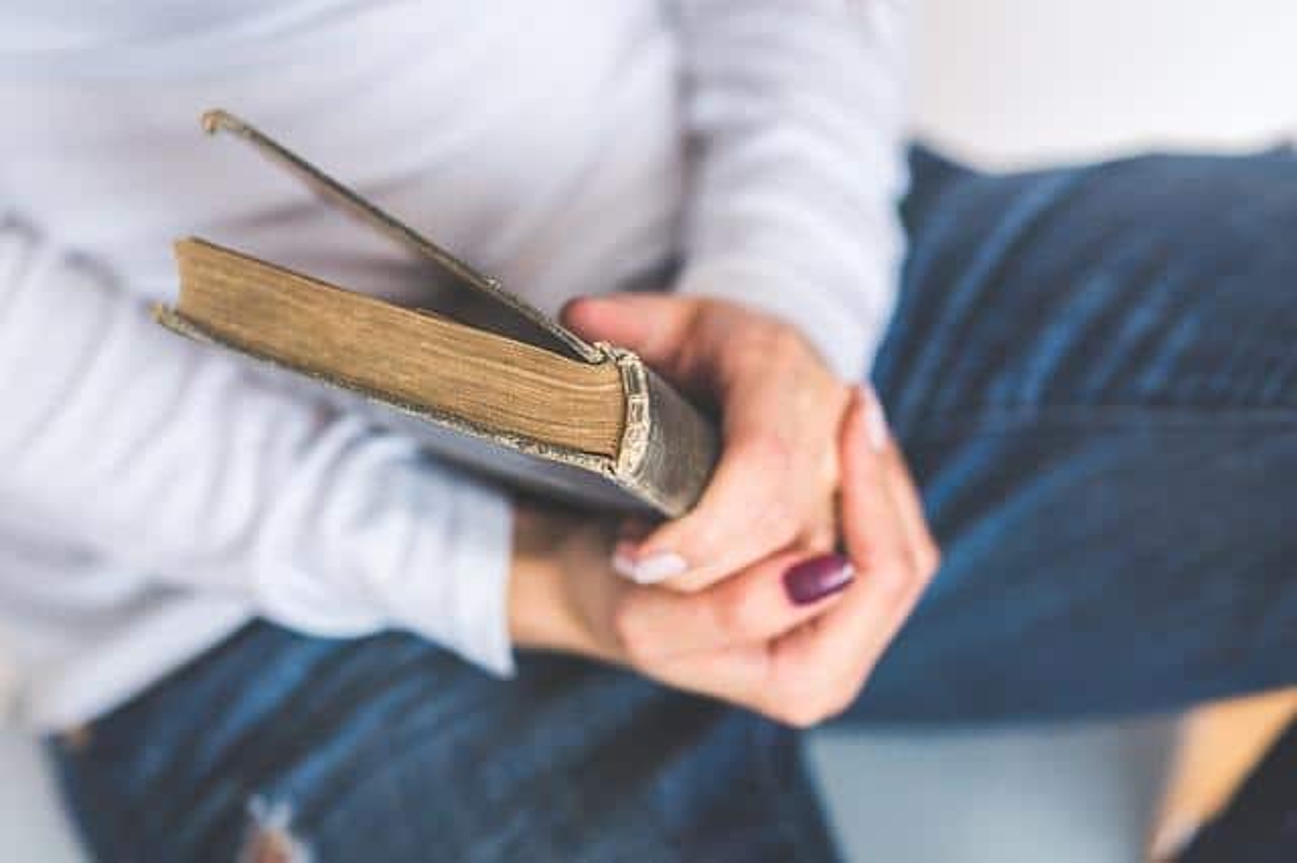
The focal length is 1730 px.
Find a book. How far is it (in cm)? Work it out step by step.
Location: (450, 363)
Edges: (175, 246), (706, 477)
Apparent span = sqrt((706 - 175)^2 + (477 - 246)^2) = 579 px
Real span ≈ 13.0 cm
Depth = focal length * real span / apparent span = 1730 * 13.0 / 579 = 38.8 cm
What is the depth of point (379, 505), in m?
0.546
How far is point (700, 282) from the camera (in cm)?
56.0
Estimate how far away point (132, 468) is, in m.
0.535
